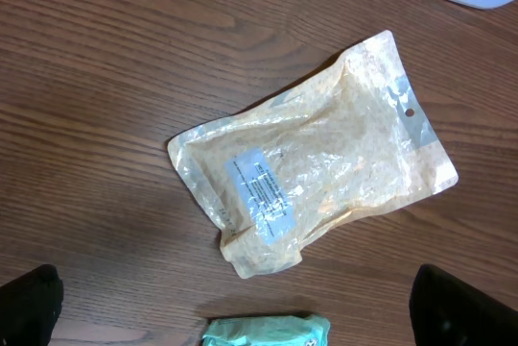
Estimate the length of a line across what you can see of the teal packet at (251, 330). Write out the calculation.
Physical span ~ 11.3 cm
Endpoints: (206, 330), (328, 330)
Span in pixels = 328 - 206 = 122 px
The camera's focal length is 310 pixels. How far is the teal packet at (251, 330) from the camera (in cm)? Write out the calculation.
Distance from the camera = focal length * physical span / span in pixels = 310 * 11.3 / 122 = 28.7 cm
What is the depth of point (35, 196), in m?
0.245
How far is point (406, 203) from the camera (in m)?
0.294
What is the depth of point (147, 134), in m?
0.261
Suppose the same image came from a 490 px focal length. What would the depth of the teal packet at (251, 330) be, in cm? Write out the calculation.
Distance from the camera = focal length * physical span / span in pixels = 490 * 11.3 / 122 = 45.4 cm
